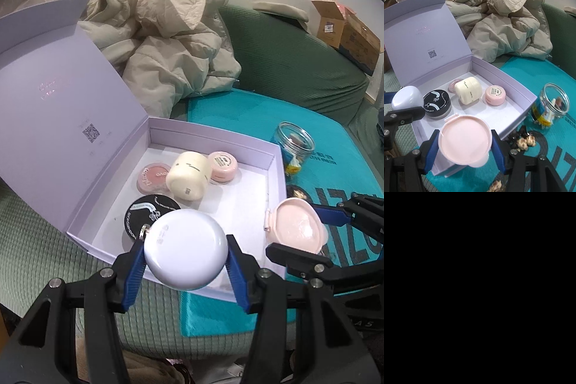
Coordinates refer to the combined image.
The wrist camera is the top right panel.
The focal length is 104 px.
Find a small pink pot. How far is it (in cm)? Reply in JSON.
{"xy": [495, 94], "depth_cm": 23.4}
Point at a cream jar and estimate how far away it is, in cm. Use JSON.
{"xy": [468, 92], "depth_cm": 21.5}
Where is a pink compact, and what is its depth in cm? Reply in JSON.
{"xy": [464, 140], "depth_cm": 10.4}
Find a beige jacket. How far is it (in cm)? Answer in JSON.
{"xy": [507, 25], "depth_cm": 27.4}
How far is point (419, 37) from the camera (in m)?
0.220
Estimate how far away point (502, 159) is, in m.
0.070
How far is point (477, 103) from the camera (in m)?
0.251
